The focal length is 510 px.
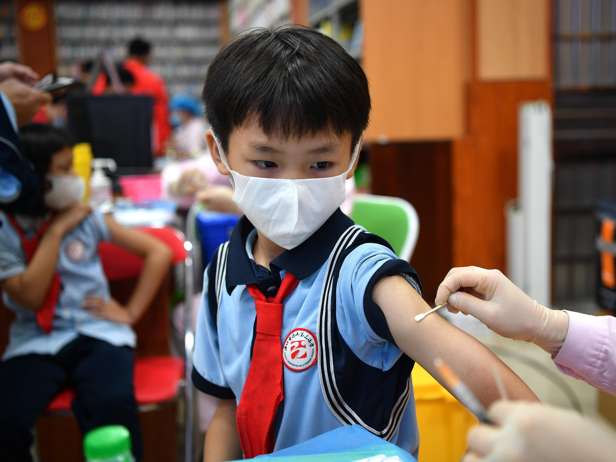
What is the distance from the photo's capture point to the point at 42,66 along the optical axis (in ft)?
25.3

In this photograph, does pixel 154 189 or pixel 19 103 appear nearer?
pixel 19 103

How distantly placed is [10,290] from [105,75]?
283cm

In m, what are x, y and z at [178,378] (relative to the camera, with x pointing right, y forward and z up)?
(-0.37, 1.45, -0.42)

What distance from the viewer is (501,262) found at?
122 inches

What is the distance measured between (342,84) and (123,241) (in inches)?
44.3

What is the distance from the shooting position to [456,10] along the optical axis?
2972 mm

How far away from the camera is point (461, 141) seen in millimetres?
3007

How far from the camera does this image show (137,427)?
4.29 feet

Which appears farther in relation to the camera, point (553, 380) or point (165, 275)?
point (553, 380)

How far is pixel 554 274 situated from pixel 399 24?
1815mm

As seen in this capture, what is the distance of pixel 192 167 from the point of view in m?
1.70

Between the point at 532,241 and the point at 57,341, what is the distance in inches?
93.4

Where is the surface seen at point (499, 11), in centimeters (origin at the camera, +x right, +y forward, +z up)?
(109, 288, 125)

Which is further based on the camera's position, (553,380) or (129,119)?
(129,119)

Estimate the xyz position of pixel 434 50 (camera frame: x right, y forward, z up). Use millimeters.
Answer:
(743, 2993, 1064)

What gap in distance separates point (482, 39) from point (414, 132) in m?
0.64

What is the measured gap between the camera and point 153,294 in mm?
1613

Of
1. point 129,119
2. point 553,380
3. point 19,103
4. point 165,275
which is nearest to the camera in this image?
point 19,103

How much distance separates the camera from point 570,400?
6.42 ft

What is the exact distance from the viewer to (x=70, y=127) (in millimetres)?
2572

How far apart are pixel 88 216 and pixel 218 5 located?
789 centimetres

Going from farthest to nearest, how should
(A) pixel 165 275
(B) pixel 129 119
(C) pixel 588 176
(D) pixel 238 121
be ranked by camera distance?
(C) pixel 588 176 → (B) pixel 129 119 → (A) pixel 165 275 → (D) pixel 238 121
